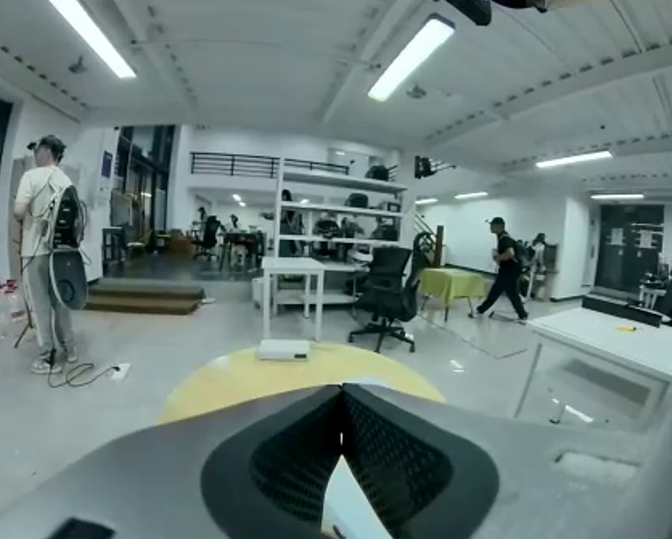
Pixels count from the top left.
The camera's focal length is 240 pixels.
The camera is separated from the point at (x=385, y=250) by 2927 millimeters.
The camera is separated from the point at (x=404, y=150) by 4054 millimeters.
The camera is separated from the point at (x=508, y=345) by 2578 millimeters.
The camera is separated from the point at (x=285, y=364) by 655 millimeters.
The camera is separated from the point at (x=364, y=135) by 3886 millimeters.
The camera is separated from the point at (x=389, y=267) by 2963 millimeters.
